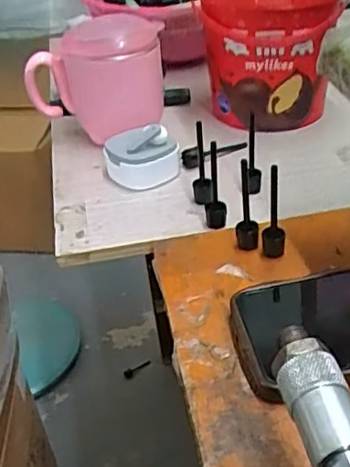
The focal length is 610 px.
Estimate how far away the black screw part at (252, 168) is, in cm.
45.2
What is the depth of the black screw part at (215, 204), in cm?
41.8
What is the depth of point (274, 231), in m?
0.373
